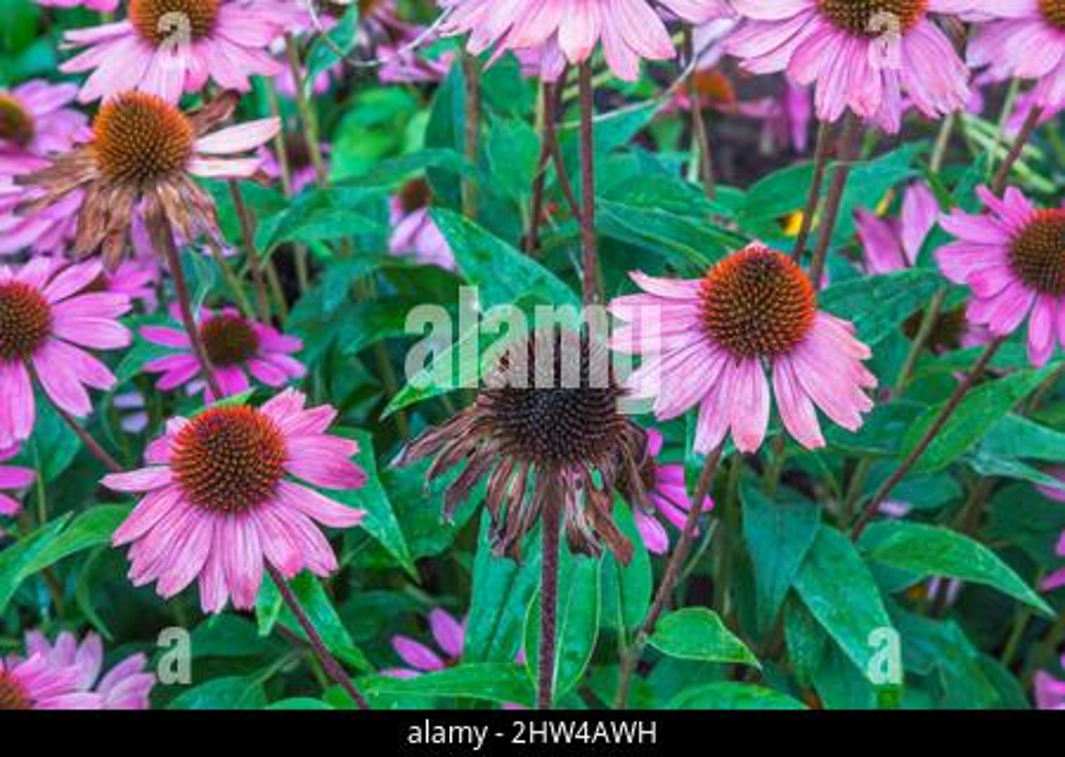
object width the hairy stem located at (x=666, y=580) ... 0.005 m
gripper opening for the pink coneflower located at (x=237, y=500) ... 0.076 m
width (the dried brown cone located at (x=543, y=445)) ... 0.070 m
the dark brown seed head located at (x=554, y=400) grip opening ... 0.042 m
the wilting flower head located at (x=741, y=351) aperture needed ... 0.081 m
